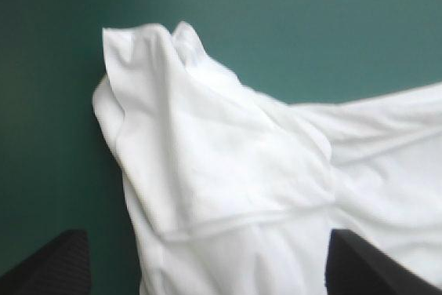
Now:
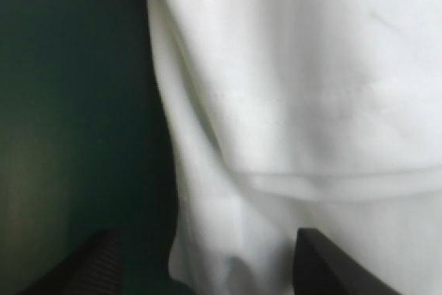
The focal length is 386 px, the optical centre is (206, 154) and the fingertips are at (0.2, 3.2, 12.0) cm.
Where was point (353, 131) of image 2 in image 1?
[193, 210]
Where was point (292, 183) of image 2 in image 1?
[180, 234]
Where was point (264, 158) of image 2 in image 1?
[168, 226]
